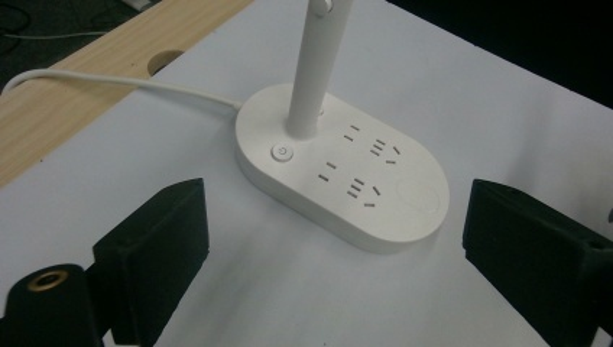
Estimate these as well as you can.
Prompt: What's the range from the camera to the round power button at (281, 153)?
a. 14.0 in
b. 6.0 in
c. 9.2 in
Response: c.

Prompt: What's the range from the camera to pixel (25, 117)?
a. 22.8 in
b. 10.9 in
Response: b.

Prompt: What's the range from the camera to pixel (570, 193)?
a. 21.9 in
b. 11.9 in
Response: b.

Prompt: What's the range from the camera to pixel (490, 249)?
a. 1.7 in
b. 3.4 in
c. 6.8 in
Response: b.

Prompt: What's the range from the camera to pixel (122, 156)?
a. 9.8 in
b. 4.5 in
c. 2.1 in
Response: a.

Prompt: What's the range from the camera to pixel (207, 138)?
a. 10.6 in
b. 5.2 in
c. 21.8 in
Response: a.

